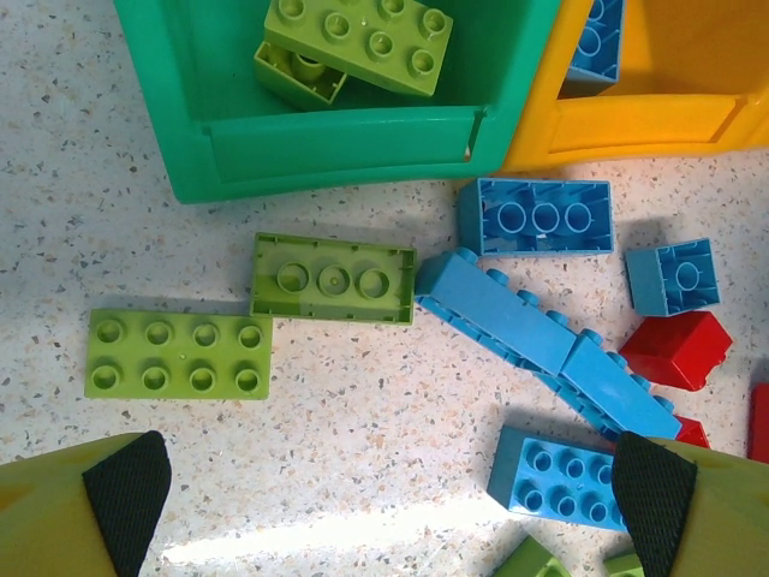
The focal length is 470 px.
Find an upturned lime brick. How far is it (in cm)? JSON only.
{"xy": [333, 278], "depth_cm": 18.7}
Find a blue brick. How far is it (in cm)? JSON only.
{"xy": [559, 477], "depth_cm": 19.9}
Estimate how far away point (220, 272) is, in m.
0.184
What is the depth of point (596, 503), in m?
0.200
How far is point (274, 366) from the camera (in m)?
0.188
